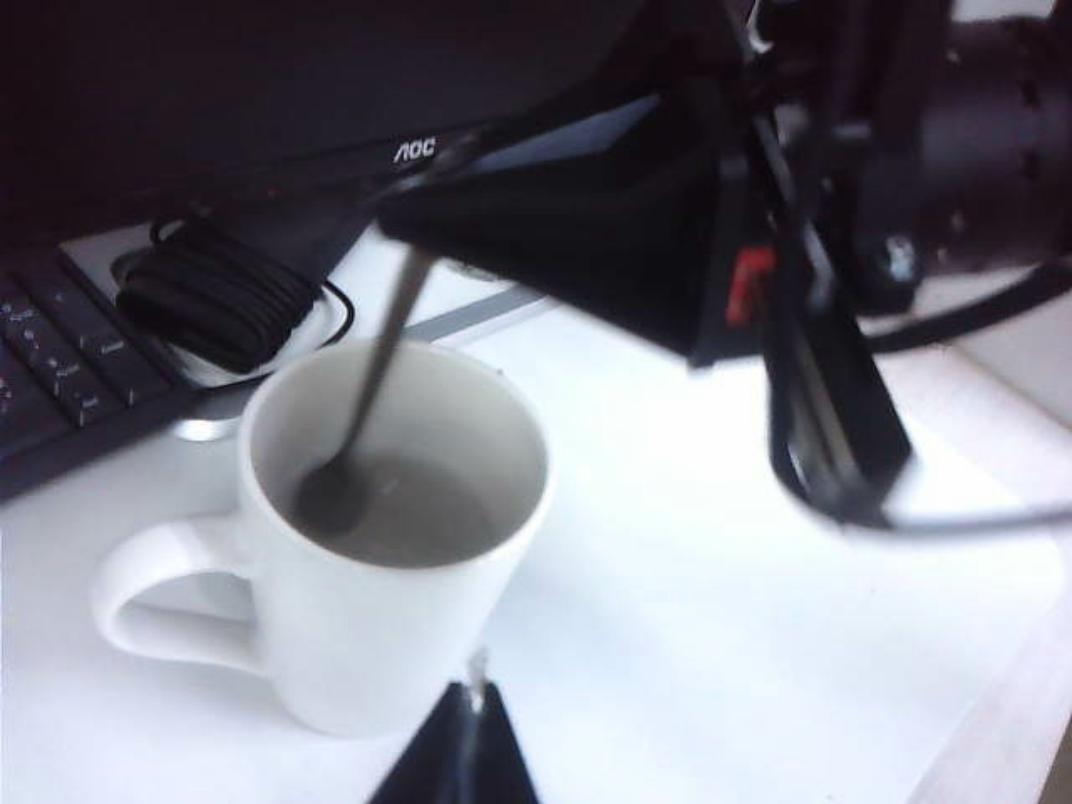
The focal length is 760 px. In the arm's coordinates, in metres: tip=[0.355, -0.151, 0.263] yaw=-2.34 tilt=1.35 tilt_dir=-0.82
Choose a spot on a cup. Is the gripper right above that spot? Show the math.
Cup: at (392, 587)
Going straight down, the gripper lands: below the picture
Offset right in the picture ≈ -0.014 m
Offset up in the picture ≈ 0.056 m
Picture right, in the arm's axes = (cos(yaw), sin(yaw)) = (cos(-2.34), sin(-2.34)) = (-0.696, -0.718)
Picture up, in the arm's axes = (-sin(yaw), cos(yaw)) = (0.718, -0.696)
Move = offset right × picture right + offset up × picture up = -0.014 × (-0.696, -0.718) + 0.056 × (0.718, -0.696) = (0.050, -0.029) m
New position = tip + move = (0.355, -0.151) + (0.050, -0.029) = (0.405, -0.180) m
Distance to move = √(0.050² + (-0.029)²) = 0.058 m
Lined up (within 0.02 m)? 0.058 ≥ 0.02, so no
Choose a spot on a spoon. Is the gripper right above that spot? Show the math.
Spoon: at (379, 379)
Going straight down, the gripper lands: below the picture
Offset right in the picture ≈ -0.030 m
Offset up in the picture ≈ 0.126 m
Picture right, in the arm's axes = (cos(yaw), sin(yaw)) = (cos(-2.34), sin(-2.34)) = (-0.696, -0.718)
Picture up, in the arm's axes = (-sin(yaw), cos(yaw)) = (0.718, -0.696)
Move = offset right × picture right + offset up × picture up = -0.030 × (-0.696, -0.718) + 0.126 × (0.718, -0.696) = (0.111, -0.066) m
New position = tip + move = (0.355, -0.151) + (0.111, -0.066) = (0.466, -0.217) m
Distance to move = √(0.111² + (-0.066)²) = 0.129 m
Lined up (within 0.02 m)? 0.129 ≥ 0.02, so no
